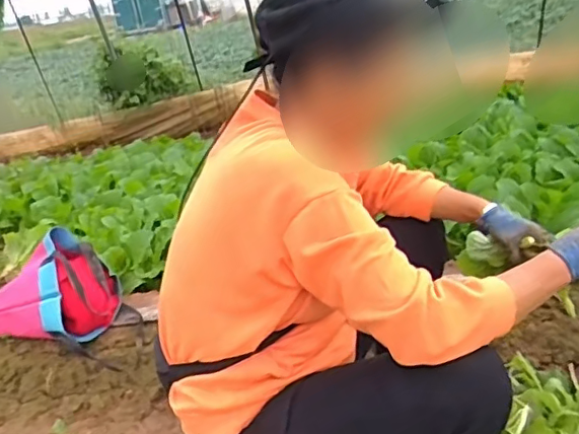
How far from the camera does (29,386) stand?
153.5 centimetres

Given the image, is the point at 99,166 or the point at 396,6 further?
the point at 99,166

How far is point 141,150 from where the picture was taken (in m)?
2.838

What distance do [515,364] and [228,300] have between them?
66.1 cm

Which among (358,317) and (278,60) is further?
(278,60)

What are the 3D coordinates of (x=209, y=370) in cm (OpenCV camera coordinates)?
(-12.3, 23.6, 88.6)

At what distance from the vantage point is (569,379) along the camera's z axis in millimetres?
1115

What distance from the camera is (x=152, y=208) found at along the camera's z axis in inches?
82.47

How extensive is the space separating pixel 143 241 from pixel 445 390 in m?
1.321

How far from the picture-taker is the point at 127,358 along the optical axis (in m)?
1.528

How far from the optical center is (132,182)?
2396 millimetres

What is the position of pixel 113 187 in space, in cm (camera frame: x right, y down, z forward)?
(-73.7, -12.5, 241.8)

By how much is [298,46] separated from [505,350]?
0.934 metres

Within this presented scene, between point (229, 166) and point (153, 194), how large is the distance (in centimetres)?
148.3

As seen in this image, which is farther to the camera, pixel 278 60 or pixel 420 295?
pixel 278 60

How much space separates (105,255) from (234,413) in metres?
1.134

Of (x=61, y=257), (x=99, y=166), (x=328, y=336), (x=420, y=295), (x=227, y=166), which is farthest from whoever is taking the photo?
(x=99, y=166)

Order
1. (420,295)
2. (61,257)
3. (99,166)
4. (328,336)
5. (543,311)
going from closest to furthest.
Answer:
1. (420,295)
2. (328,336)
3. (543,311)
4. (61,257)
5. (99,166)

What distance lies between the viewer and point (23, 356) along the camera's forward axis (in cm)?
158.6

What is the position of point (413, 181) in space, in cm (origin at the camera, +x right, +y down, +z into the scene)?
(23.4, -6.8, 109.0)

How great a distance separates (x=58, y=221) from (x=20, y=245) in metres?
0.165

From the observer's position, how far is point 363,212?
762 mm

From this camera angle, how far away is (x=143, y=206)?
2125 millimetres
